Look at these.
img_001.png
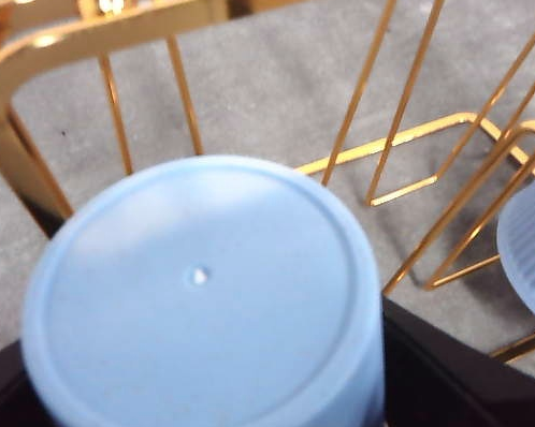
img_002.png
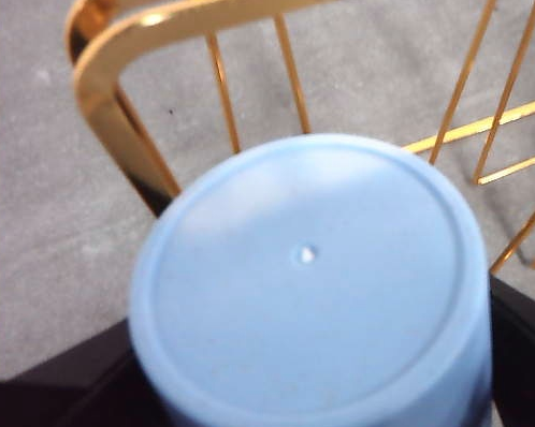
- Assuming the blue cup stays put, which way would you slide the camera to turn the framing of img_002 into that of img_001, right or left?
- Right
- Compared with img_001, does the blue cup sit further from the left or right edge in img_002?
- Left
